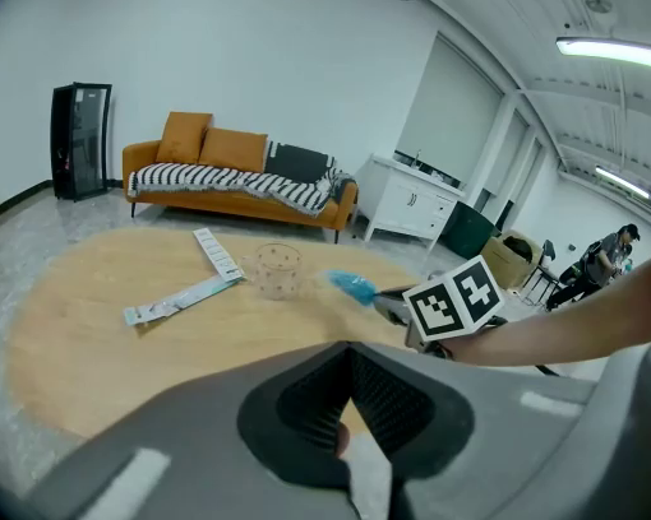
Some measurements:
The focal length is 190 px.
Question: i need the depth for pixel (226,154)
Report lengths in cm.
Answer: 136.6 cm

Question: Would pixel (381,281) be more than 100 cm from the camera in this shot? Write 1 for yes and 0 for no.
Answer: 0

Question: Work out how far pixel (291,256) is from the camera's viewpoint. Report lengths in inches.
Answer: 16.1 in

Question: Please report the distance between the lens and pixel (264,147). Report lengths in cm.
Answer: 151.8 cm

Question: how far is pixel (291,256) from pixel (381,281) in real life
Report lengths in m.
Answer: 0.269 m

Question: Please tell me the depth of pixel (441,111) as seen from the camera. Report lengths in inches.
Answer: 68.3 in

